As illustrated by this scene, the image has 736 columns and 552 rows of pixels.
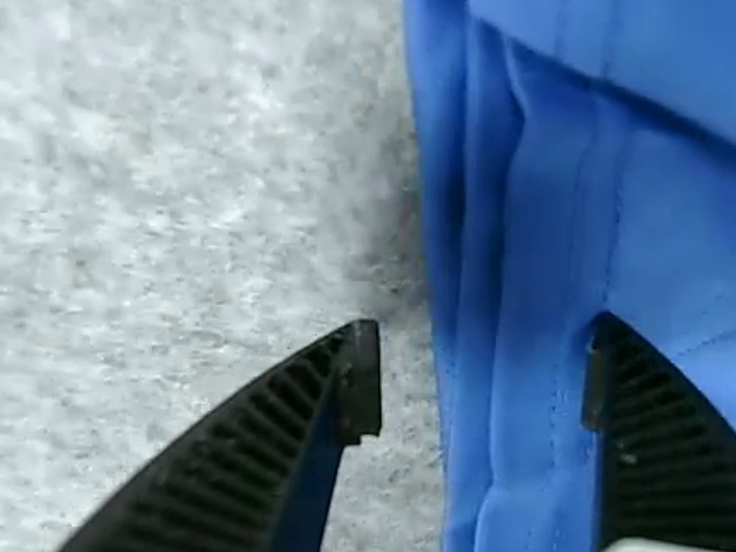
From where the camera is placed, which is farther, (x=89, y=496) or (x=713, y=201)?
(x=89, y=496)

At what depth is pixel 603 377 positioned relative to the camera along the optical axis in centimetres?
11.1

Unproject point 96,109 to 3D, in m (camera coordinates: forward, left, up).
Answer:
(0.111, 0.038, 0.024)

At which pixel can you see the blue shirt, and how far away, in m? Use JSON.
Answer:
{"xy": [733, 159], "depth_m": 0.106}

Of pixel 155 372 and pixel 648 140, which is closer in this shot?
pixel 648 140

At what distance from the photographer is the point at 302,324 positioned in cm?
13.2

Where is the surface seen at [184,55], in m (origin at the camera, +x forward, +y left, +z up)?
(0.106, 0.025, 0.030)

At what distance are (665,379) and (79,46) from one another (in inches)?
3.63

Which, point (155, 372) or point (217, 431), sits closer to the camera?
point (217, 431)

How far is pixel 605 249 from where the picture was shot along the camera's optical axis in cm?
11.4

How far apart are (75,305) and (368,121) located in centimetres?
5.7

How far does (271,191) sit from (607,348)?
5.5 centimetres

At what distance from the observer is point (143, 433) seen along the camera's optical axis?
0.475 ft

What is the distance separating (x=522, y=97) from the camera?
0.101 metres

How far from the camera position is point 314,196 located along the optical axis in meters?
0.119

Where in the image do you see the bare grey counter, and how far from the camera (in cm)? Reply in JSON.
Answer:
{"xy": [103, 125], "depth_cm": 11.2}

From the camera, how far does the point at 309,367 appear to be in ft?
0.385

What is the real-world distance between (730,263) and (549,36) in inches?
1.88

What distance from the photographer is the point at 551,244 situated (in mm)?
112
